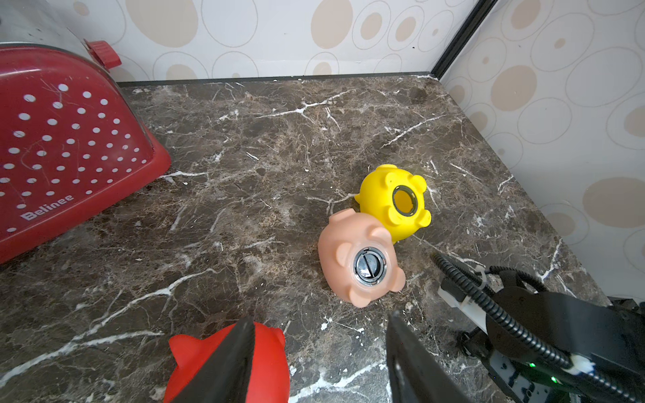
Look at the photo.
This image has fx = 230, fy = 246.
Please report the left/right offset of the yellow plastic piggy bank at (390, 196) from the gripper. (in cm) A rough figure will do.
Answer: Roughly 11 centimeters to the right.
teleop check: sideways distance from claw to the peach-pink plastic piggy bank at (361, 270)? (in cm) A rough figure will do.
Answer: Estimate: 5 centimeters to the right.
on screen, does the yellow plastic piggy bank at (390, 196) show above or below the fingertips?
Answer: In the picture, the yellow plastic piggy bank at (390, 196) is above the fingertips.
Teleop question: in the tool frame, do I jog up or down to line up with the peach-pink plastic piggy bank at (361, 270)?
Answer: It's down in the gripper's frame.
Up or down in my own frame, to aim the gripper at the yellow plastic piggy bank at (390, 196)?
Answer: Move down.
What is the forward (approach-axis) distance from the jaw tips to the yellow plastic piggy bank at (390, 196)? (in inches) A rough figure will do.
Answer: The yellow plastic piggy bank at (390, 196): 9 inches.
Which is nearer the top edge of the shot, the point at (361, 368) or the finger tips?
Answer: The finger tips are closer to the top edge than the point at (361, 368).
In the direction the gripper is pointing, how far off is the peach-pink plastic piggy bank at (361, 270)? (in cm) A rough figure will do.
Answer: 15 centimeters from the fingertips.
